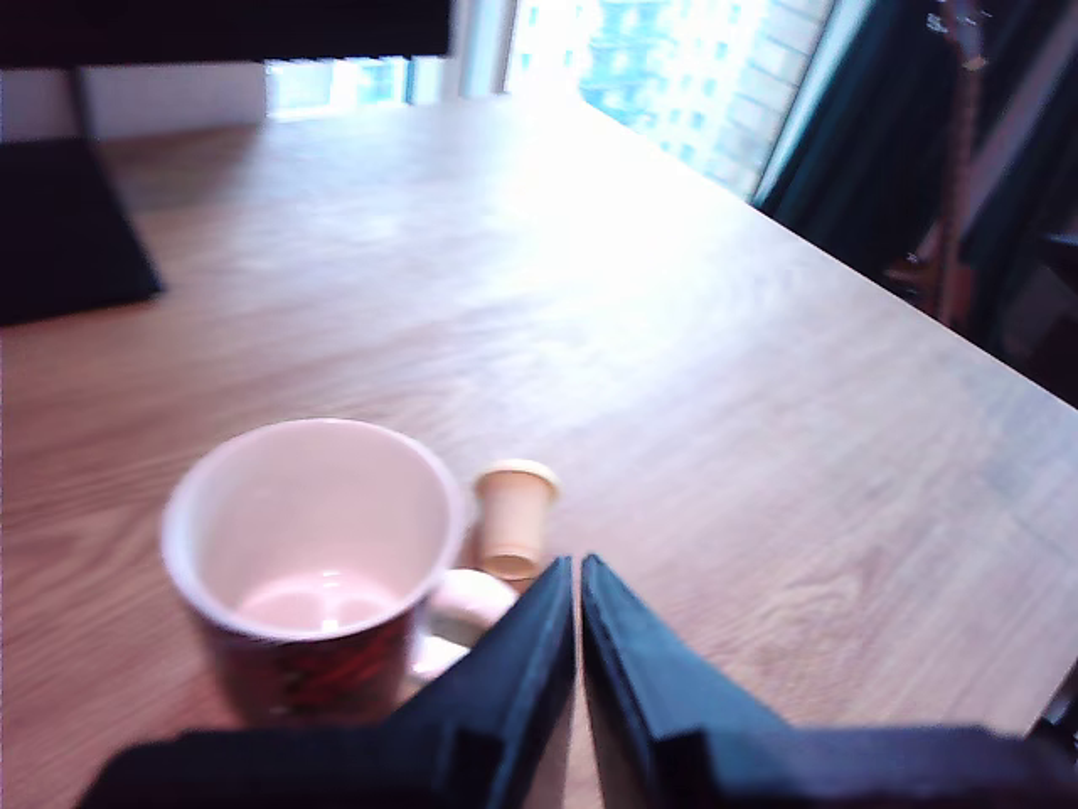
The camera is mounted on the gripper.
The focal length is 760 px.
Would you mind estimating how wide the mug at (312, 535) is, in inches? 3.2 in.
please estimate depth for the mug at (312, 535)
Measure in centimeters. 27.6 cm.
